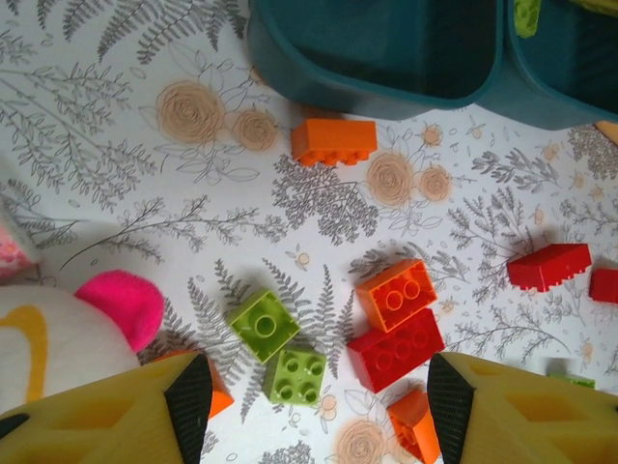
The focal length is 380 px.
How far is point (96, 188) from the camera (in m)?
0.21
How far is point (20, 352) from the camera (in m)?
0.13
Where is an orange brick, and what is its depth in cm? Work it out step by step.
Position in the image: (396, 294)
Edges: (366, 313), (429, 276)
Size in the image = √((429 - 366)² + (313 - 276)²) = 73 px
Real size ≈ 5.2 cm
Depth = focal length × real size / size in the image = 380 × 5.2 / 73 = 27.1 cm
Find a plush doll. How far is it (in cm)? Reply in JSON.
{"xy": [58, 339], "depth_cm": 14.5}
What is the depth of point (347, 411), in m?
0.26
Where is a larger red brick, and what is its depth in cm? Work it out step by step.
Position in the image: (396, 348)
Edges: (355, 371), (437, 328)
Size in the image = √((437 - 355)² + (371 - 328)²) = 93 px
Real size ≈ 6.6 cm
Depth = focal length × real size / size in the image = 380 × 6.6 / 93 = 27.0 cm
